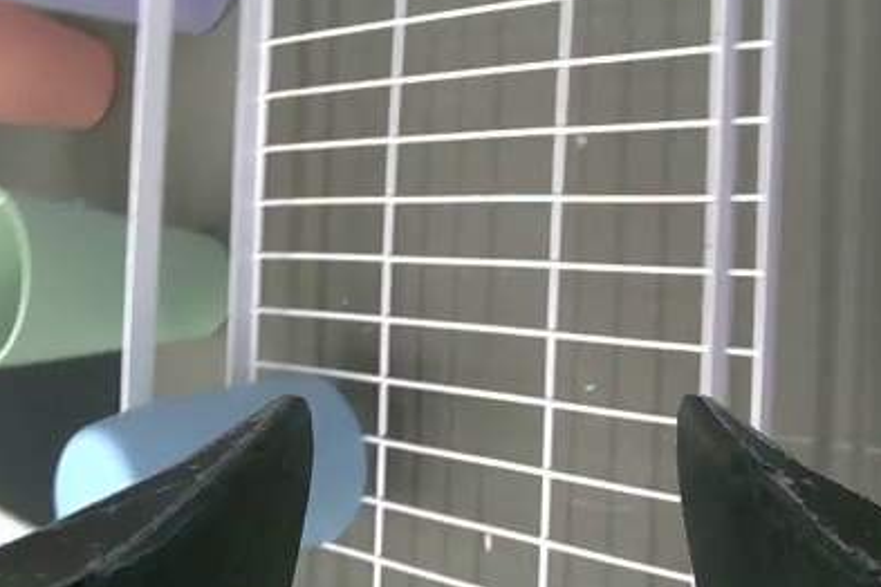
Zoomed in at the top of this image and scrolling down, which of the mint-green tapered plastic cup at pixel (30,269) or the blue cup at pixel (135,444) comes into view first? Format: JSON
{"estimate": "the mint-green tapered plastic cup"}
Viewing this photo on a small screen that starts at the top and scrolls down, which of the blue cup at pixel (135,444) or the mint-green tapered plastic cup at pixel (30,269) comes into view first? Format: JSON
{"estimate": "the mint-green tapered plastic cup"}
Relative to the blue cup at pixel (135,444), is a leftward gripper move in the camera view a move away from or toward it? Format: JSON
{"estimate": "toward"}
Is a right pan the correct fix for the blue cup at pixel (135,444) being off-centre? Format: JSON
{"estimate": "no"}
